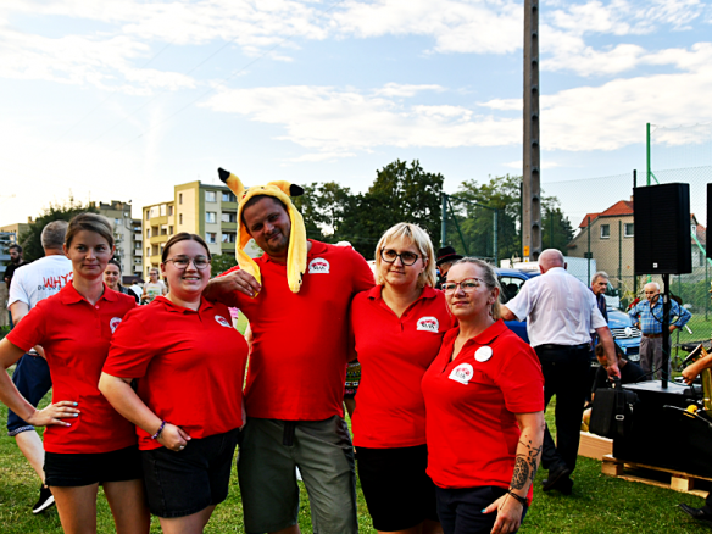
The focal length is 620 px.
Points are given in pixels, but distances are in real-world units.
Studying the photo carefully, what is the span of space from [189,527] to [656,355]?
9368mm

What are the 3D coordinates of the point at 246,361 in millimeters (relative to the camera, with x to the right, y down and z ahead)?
(-507, 438, 2867)

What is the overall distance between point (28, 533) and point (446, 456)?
10.4ft

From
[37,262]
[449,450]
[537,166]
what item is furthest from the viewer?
[537,166]

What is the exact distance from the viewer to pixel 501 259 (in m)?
16.9

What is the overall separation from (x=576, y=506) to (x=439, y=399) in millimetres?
3159

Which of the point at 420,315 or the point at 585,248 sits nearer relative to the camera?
the point at 420,315

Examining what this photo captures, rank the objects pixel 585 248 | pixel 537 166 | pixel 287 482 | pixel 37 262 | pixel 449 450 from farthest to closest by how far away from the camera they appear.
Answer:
pixel 585 248 → pixel 537 166 → pixel 37 262 → pixel 287 482 → pixel 449 450

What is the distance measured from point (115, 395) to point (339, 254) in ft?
3.90

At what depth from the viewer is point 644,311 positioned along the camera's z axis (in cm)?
1021

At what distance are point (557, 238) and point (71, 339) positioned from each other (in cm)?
1540

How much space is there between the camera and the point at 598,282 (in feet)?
31.2

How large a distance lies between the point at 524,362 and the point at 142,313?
1.52 meters

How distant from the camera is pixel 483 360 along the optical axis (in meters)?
2.34

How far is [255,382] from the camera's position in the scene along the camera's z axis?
2844 mm

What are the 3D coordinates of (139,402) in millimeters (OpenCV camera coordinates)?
(-869, 545, 2461)

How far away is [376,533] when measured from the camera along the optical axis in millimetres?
4206

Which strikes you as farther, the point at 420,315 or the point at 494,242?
the point at 494,242

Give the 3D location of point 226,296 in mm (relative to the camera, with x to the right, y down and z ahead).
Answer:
(-583, 134, 2779)

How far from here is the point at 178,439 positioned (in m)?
2.45

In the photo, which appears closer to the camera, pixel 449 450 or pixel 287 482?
pixel 449 450

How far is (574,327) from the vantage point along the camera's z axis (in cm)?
539

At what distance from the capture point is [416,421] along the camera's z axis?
2.58 m
